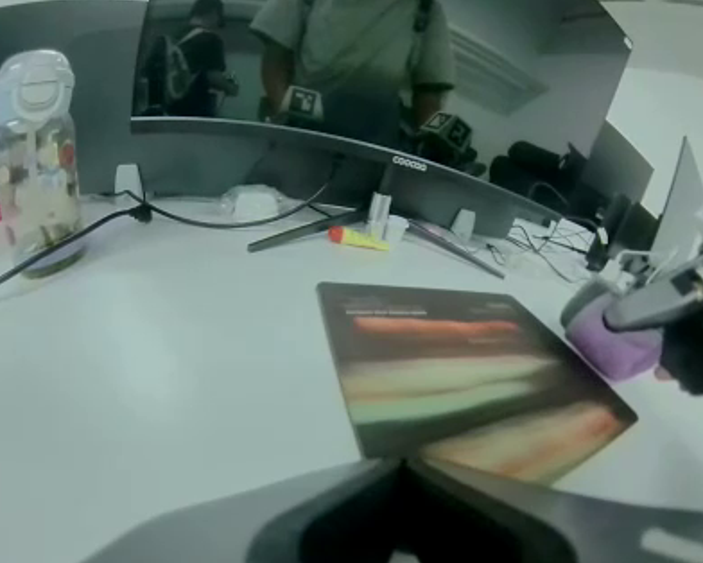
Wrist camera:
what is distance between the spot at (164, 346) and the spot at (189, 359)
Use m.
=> 0.021 m.
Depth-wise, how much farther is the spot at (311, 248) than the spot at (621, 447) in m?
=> 0.200 m.
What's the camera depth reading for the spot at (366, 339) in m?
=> 0.180 m.
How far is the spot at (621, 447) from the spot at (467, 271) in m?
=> 0.269 m.
